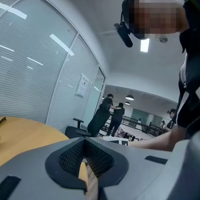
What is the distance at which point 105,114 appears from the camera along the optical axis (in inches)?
47.43

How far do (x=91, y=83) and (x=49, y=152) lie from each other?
1.921m

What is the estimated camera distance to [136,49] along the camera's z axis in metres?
2.015

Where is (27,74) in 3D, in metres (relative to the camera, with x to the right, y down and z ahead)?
(-0.801, -0.313, 0.474)

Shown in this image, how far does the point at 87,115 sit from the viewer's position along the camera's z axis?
2.141 m

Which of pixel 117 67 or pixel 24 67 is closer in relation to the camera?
pixel 24 67

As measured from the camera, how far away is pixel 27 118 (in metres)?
0.549

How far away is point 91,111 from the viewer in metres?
2.311

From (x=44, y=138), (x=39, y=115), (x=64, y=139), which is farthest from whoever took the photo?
(x=39, y=115)

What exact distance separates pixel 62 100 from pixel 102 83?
2.036 metres

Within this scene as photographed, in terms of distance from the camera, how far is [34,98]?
0.615 meters

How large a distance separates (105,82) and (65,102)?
84.39 inches

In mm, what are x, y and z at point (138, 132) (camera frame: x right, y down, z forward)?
(1160, 923, 1833)

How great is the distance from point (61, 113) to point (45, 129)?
623 mm

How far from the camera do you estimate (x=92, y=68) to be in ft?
5.801

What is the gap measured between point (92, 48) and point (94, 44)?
202 millimetres

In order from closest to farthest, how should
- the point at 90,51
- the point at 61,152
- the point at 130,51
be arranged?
the point at 61,152
the point at 90,51
the point at 130,51

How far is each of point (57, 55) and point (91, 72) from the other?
1064 millimetres

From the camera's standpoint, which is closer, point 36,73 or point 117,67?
point 36,73

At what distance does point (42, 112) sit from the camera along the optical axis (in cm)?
75.9

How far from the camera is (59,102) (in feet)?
3.320

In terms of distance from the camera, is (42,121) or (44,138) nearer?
(44,138)

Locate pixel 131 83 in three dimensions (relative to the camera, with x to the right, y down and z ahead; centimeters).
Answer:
(121.3, -60.9, 259.8)
